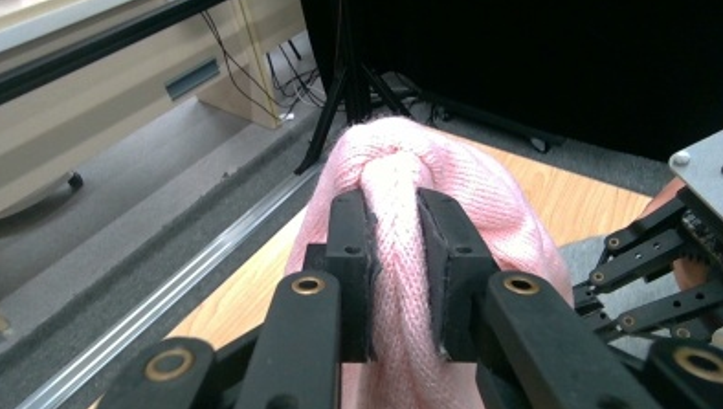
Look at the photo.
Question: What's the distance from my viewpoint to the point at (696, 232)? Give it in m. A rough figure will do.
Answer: about 0.20 m

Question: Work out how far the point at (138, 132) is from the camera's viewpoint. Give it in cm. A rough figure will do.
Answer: about 181 cm

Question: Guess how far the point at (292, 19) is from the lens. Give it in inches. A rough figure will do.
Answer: about 63 in

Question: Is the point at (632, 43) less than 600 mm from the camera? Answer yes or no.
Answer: no

